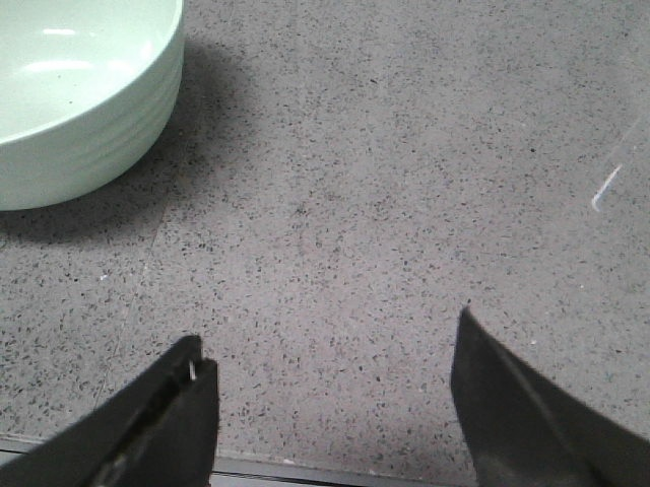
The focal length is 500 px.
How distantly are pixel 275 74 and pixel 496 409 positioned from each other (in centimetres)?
33.4

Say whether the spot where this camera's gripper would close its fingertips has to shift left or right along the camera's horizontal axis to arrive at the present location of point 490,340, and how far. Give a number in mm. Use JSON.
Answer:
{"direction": "right", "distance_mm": 32}

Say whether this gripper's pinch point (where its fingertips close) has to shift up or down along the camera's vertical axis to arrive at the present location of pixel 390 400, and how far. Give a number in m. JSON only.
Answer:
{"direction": "down", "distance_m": 0.053}

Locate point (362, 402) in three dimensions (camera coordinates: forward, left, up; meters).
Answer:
(0.250, -0.020, -0.085)

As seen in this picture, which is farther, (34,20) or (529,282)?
(34,20)

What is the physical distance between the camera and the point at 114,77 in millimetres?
347

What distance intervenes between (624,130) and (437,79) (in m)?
0.137

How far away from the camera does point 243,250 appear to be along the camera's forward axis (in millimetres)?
295

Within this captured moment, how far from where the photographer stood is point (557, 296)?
0.286m

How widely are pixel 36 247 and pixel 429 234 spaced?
0.231 meters

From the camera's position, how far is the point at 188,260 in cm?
29.0

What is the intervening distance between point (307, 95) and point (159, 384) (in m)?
0.308

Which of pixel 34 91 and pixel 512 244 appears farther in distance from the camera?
pixel 34 91

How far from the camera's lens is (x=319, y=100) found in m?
0.366

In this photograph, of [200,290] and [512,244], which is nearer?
[200,290]

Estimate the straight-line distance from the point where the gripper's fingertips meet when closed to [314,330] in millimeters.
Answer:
155

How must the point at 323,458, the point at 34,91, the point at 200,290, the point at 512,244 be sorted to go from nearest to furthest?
1. the point at 323,458
2. the point at 200,290
3. the point at 512,244
4. the point at 34,91

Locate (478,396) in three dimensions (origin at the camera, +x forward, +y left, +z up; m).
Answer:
(0.098, -0.031, -0.032)

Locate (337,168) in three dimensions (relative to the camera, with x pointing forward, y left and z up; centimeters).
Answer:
(33.2, -1.1, 4.2)

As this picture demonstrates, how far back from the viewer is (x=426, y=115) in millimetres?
362

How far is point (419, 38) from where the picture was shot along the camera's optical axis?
16.18 inches

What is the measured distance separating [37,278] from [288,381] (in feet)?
0.500

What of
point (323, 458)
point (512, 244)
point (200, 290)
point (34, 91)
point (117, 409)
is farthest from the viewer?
point (34, 91)

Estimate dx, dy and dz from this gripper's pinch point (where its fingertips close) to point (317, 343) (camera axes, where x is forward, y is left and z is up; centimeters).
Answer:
(14.9, 0.5, -2.7)

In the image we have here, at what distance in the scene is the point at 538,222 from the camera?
314 millimetres

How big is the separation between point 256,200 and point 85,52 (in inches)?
6.61

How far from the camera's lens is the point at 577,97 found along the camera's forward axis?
37.8 centimetres
